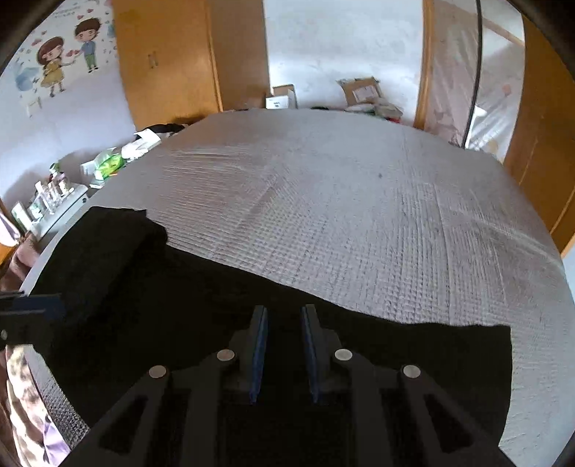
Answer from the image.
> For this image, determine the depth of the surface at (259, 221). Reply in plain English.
The camera is 21.4cm from the surface at (259, 221).
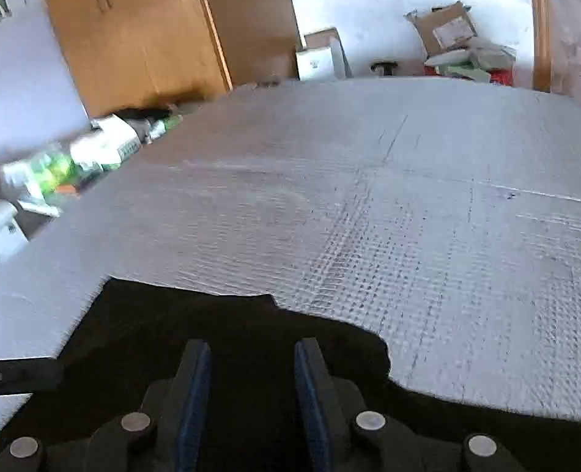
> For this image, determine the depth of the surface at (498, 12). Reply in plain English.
The camera is 99.3cm from the surface at (498, 12).
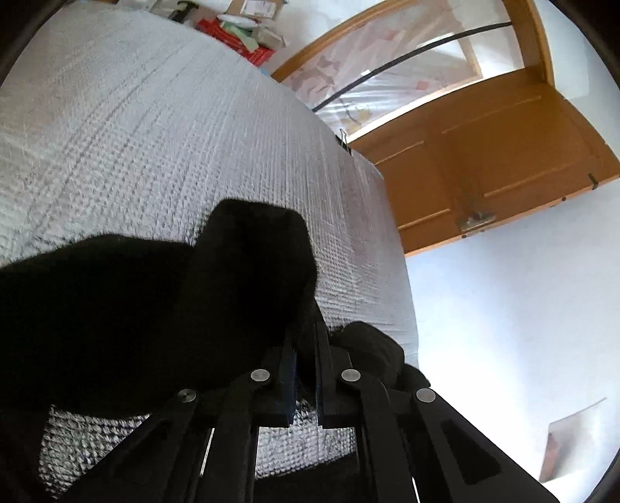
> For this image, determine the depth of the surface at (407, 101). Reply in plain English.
The camera is 126.0cm from the surface at (407, 101).
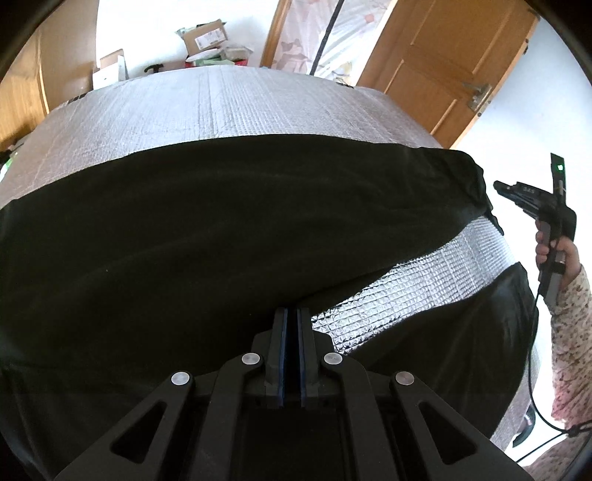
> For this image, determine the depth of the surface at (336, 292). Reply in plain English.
The camera is 14.2cm from the surface at (336, 292).
